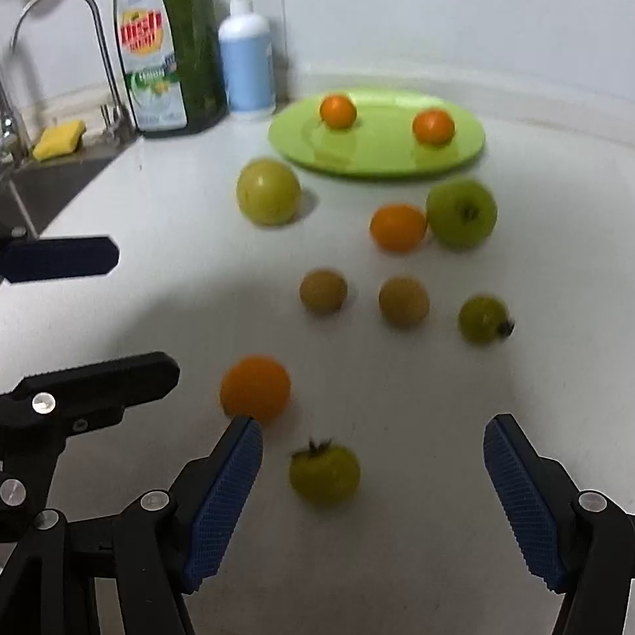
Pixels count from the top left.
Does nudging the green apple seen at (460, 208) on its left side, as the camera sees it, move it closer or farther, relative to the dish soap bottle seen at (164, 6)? Farther
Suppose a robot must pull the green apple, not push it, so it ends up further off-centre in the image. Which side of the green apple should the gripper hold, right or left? Right
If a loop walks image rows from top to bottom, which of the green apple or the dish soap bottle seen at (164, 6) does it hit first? The dish soap bottle
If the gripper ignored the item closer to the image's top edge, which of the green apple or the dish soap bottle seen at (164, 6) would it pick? The green apple
